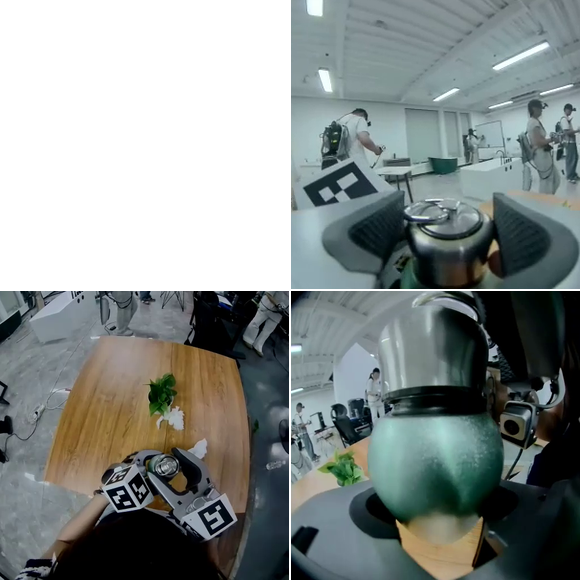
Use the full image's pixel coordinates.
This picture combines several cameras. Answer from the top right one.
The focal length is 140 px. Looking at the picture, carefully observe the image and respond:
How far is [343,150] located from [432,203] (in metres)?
1.641

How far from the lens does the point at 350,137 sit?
139.3 centimetres

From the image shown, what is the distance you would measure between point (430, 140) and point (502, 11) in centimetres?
405.5

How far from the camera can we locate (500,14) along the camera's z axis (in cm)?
133.8

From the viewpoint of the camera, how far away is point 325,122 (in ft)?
11.347

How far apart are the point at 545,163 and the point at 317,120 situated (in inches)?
193.00

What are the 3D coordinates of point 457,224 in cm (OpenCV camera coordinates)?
(1.1, 4.5, 7.7)

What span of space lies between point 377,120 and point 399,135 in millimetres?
802

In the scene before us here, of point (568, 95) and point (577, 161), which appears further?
point (568, 95)

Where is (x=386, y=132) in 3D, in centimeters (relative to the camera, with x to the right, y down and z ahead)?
(-147.3, -33.2, 423.4)

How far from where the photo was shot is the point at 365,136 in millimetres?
1410

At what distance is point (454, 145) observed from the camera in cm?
513.3

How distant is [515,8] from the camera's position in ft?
3.787

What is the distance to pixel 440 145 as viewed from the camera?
197.82 inches

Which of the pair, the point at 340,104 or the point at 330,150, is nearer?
the point at 330,150

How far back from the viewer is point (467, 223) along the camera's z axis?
0.254 feet

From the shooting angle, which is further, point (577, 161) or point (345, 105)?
point (345, 105)
